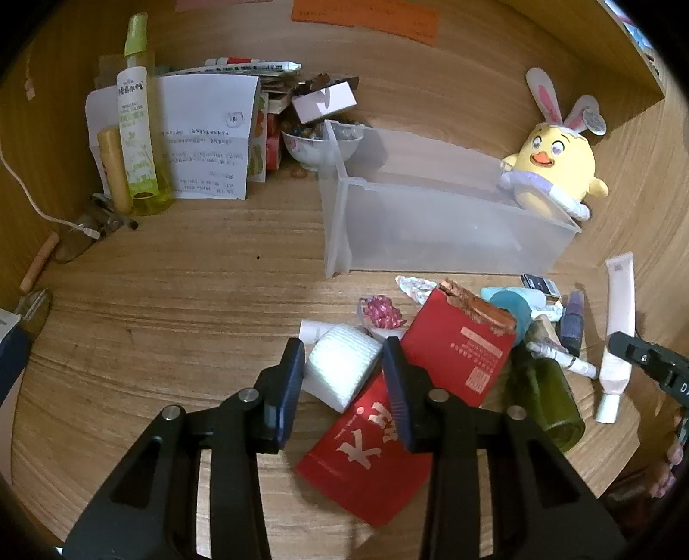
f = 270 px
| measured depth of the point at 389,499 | 8.1 centimetres |
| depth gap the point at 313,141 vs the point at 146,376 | 15.4 centimetres |
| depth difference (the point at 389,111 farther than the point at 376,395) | 23.5 centimetres |
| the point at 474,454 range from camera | 5.0 centimetres |
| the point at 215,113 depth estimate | 19.1 centimetres |
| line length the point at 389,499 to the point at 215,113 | 30.4 centimetres |
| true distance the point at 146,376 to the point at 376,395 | 13.2 centimetres |
